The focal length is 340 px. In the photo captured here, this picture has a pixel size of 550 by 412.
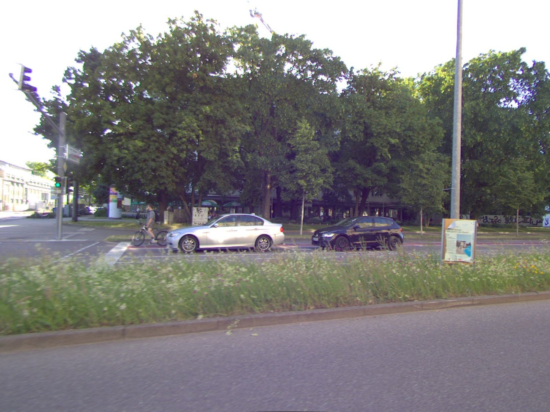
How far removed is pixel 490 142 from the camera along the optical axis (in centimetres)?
3049

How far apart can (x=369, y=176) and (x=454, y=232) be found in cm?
2027

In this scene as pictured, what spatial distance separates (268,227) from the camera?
13.1 metres

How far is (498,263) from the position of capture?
6.62 meters

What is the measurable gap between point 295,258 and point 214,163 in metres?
17.4

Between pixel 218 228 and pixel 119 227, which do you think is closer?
pixel 218 228

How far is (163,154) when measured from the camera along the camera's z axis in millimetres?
21890

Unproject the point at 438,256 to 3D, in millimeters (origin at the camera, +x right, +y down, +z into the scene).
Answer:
(3435, 1021, 6939)

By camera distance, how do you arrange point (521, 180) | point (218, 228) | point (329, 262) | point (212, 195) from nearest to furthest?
1. point (329, 262)
2. point (218, 228)
3. point (521, 180)
4. point (212, 195)

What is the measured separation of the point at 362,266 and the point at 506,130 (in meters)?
34.1

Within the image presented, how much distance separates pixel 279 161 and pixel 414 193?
11.0 meters

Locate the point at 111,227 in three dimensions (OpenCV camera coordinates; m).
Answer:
(-11.30, 1.45, 24.02)

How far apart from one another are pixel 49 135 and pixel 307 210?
175 feet

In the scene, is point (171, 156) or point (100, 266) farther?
point (171, 156)

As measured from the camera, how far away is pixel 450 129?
703cm

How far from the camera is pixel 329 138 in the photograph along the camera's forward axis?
23858 millimetres

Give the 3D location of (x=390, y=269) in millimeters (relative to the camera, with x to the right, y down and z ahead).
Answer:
(1900, 993, 5460)

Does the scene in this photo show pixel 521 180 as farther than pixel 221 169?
Yes

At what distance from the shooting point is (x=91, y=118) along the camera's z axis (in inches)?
864

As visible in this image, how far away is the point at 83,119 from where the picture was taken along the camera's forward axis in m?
21.3

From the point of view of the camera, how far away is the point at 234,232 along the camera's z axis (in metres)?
12.7

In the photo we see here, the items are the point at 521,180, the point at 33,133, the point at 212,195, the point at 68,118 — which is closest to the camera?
the point at 33,133

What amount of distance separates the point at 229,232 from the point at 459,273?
27.0 ft
